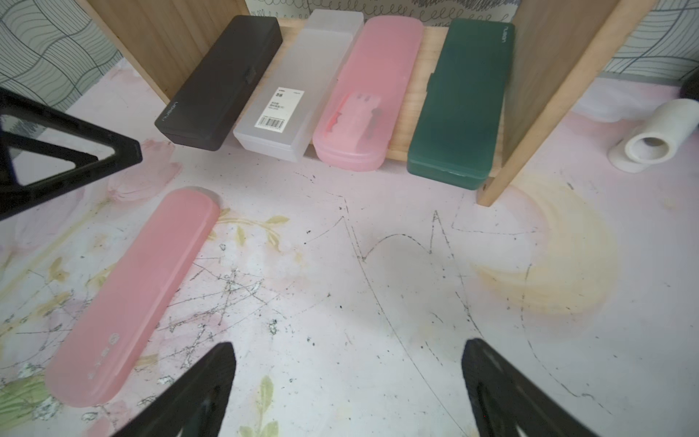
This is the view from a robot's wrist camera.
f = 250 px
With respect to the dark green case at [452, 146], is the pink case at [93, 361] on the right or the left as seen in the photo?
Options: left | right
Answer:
left
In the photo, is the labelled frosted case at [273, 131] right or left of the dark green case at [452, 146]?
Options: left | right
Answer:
left
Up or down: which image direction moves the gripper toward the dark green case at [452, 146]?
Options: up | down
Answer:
up
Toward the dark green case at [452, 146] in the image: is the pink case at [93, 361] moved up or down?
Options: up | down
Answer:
up
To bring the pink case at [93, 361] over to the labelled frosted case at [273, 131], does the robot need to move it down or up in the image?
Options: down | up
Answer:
up
